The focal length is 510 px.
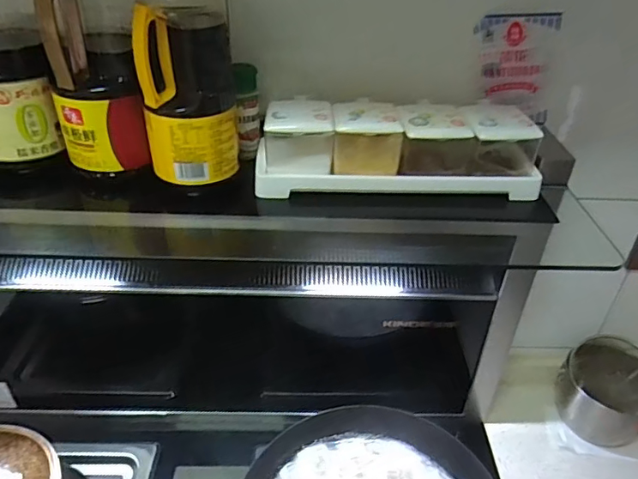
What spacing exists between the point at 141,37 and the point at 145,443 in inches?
24.04

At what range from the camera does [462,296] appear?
69.5 cm

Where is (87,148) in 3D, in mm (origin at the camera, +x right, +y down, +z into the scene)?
(-238, -93, 532)

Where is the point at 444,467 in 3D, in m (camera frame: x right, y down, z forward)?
(0.168, 0.304, 0.677)

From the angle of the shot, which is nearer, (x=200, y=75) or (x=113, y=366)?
(x=200, y=75)

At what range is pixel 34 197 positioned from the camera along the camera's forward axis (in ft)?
1.911

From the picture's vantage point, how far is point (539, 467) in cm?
77.9

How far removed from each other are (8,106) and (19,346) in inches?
21.92

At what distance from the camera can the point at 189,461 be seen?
32.24 inches

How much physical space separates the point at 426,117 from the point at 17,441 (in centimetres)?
60.9

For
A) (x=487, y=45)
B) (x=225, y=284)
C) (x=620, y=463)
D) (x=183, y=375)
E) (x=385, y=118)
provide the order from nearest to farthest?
(x=385, y=118)
(x=487, y=45)
(x=225, y=284)
(x=620, y=463)
(x=183, y=375)

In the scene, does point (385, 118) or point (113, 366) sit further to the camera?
point (113, 366)

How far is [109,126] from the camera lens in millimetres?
522

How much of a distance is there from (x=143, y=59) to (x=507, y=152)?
41.4 cm

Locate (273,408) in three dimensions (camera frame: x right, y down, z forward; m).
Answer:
(-0.078, 0.288, 0.875)

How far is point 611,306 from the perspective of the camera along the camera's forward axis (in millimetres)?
827

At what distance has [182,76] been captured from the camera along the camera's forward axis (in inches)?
18.87

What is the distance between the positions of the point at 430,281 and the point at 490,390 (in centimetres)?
24.8

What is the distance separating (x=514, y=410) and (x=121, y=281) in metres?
0.669

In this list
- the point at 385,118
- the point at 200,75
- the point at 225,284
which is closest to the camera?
the point at 200,75

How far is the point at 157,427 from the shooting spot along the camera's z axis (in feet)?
2.769

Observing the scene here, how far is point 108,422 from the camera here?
0.845 meters
